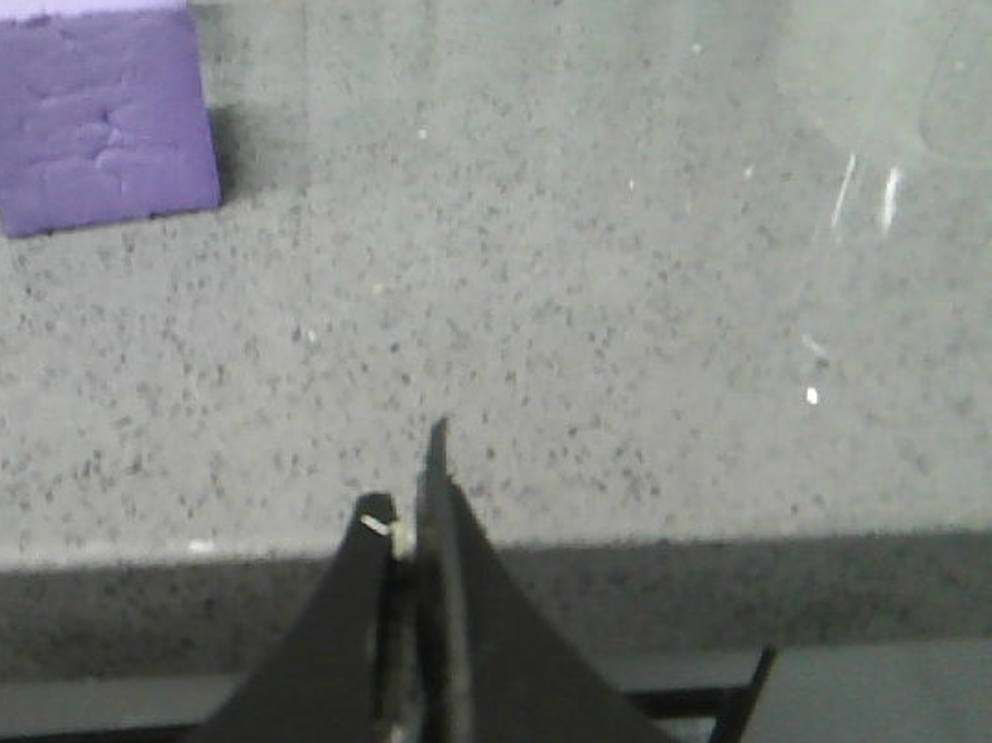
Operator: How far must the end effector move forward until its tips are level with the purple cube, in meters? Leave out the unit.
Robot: 0.14
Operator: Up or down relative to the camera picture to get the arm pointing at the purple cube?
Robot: up
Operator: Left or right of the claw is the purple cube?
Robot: left
